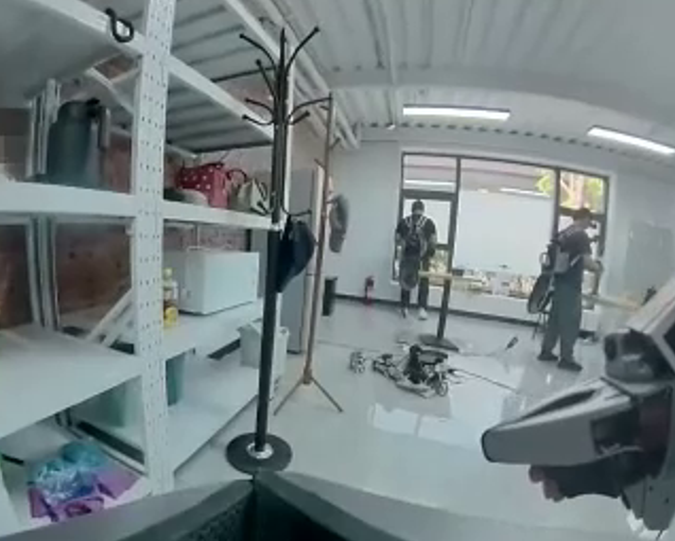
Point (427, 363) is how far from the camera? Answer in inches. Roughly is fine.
about 93 in

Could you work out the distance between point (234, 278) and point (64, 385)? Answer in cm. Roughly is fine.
about 89 cm

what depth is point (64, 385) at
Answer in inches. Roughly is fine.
about 19 in

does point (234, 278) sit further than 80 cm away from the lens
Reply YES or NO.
YES

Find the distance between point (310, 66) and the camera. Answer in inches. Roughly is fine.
about 106 in

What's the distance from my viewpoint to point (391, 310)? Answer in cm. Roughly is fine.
about 502 cm

